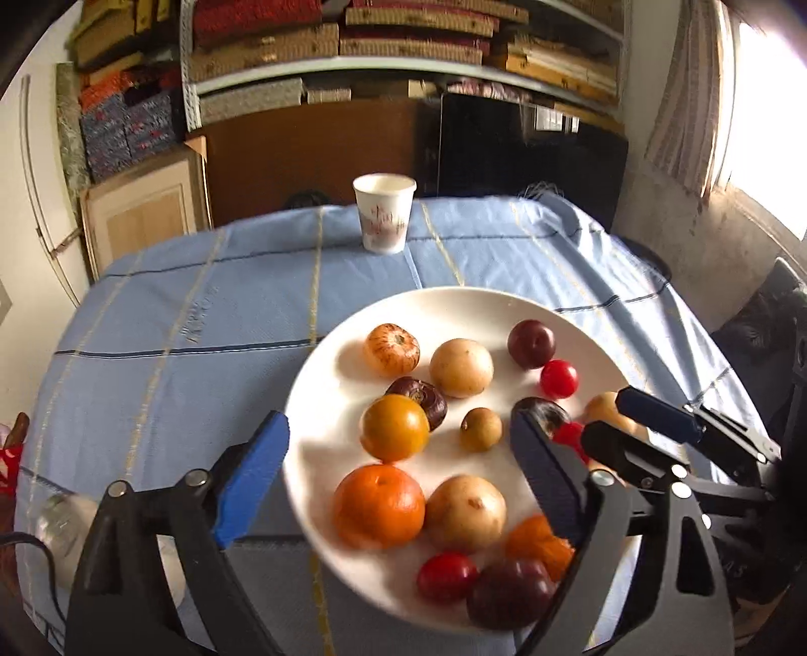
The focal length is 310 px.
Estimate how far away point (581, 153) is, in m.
1.005
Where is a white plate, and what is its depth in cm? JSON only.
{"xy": [454, 299], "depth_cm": 26.3}
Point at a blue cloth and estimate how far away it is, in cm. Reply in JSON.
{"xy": [177, 328], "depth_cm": 26.6}
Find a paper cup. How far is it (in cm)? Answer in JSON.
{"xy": [385, 212], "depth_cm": 32.7}
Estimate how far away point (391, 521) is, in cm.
12.4
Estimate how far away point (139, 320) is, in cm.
27.0
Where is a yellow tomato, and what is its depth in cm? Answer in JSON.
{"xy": [395, 429], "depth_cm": 15.2}
